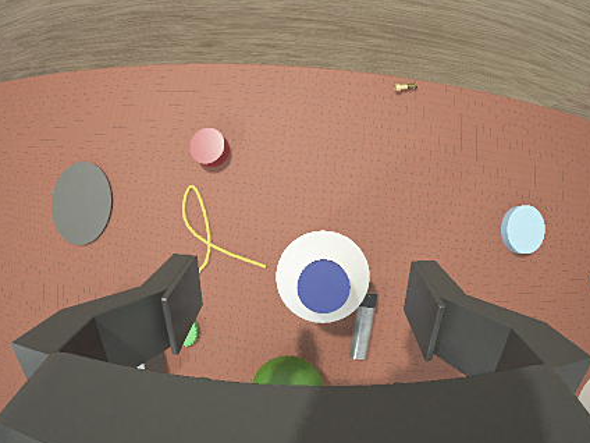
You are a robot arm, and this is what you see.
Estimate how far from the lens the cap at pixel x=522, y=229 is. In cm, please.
The camera is 30.1 cm from the cap at pixel x=522, y=229.
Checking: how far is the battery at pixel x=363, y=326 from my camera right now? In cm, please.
About 30.6 cm.
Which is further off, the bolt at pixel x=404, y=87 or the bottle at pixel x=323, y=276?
The bolt is the more distant one.
